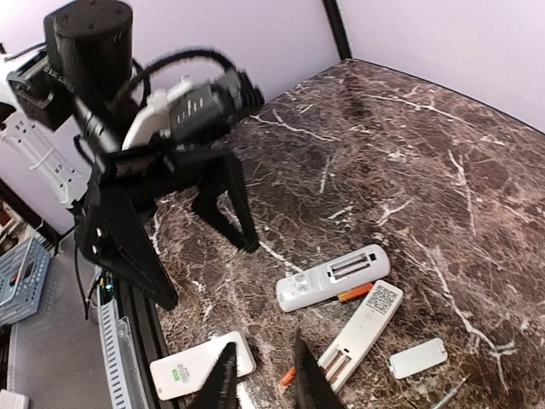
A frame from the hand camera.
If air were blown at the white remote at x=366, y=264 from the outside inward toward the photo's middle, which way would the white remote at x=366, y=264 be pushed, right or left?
left
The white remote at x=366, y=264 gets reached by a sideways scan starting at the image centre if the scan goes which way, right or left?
right
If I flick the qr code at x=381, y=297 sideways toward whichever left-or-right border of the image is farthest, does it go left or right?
left
